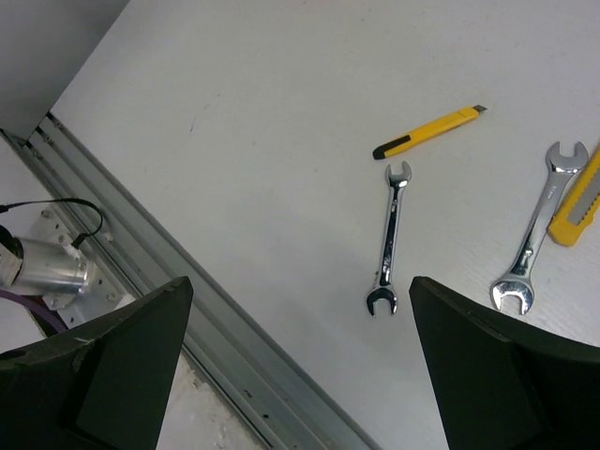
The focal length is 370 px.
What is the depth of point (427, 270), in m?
0.335
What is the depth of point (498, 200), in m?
0.328
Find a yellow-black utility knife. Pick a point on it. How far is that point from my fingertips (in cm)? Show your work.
Where the fingertips would meet: at (299, 285), depth ≈ 14.9 cm
Yellow-black utility knife: at (444, 124), depth ≈ 35.3 cm
Forward = object depth − fingertip depth = 35.3 − 14.9 = 20.4 cm
Right of the fingertips ≈ 13.7 cm
Down from the fingertips ≈ -12.3 cm
Straight-line distance = √(forward² + right² + down²) = √(20.4² + 13.7² + (-12.3)²) = 27.5 cm
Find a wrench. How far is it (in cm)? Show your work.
Pixel: (513, 283)
Edges: (511, 296), (565, 156)
Span in the image = √((565 − 511)² + (296 − 156)²) = 150 px
True span ≈ 13.0 cm
Depth = focal length × true span / span in the image = 370 × 13.0 / 150 = 32.1 cm
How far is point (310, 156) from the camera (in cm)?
40.1
